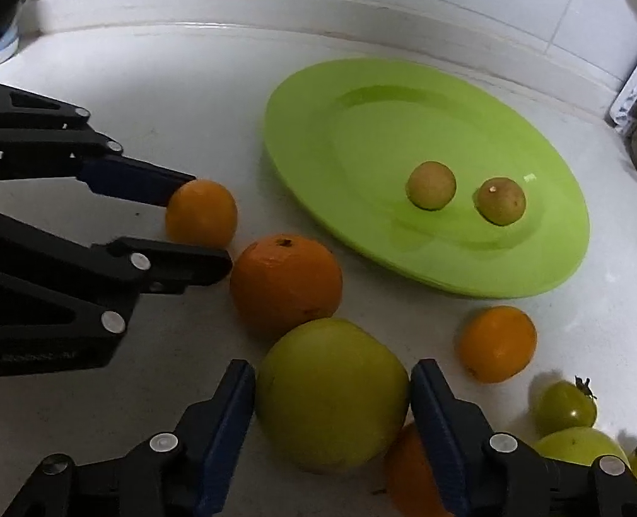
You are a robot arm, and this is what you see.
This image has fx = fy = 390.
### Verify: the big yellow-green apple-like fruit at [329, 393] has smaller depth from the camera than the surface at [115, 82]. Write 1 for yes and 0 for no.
1

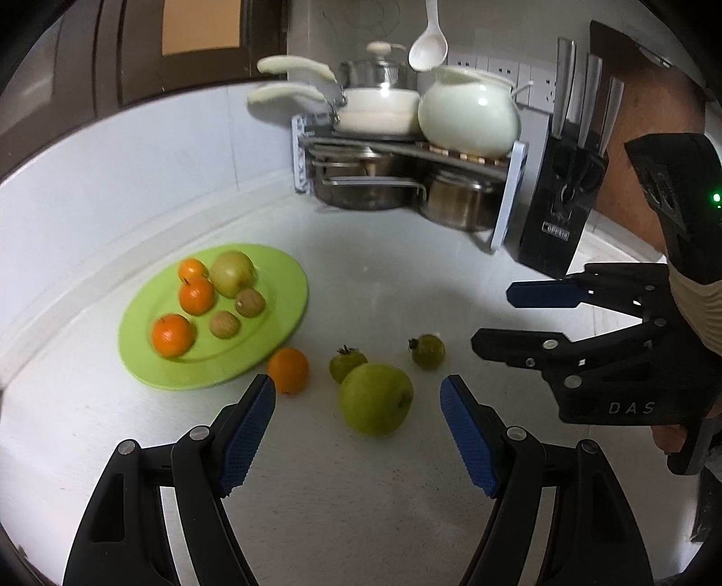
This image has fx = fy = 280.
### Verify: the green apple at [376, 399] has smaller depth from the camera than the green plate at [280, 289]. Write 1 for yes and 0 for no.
1

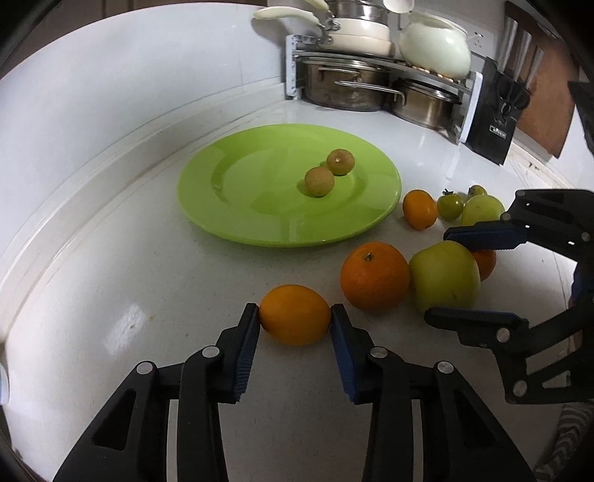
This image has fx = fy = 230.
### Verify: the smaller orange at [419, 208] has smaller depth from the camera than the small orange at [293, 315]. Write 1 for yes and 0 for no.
0

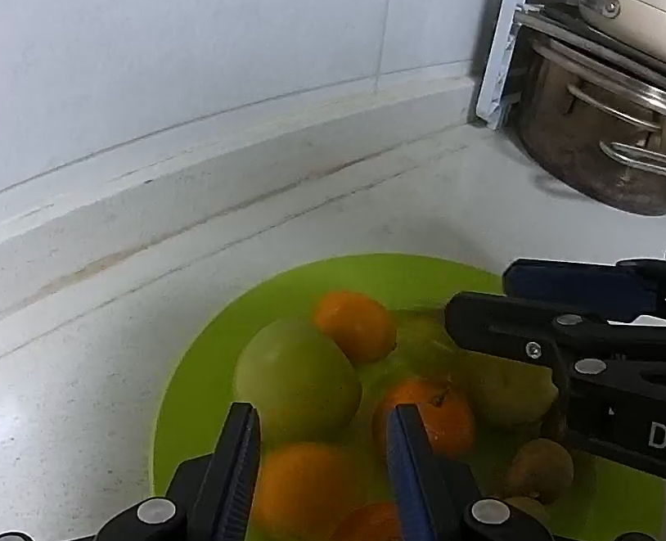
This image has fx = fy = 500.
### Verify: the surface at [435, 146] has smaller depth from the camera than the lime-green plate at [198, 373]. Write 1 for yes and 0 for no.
0

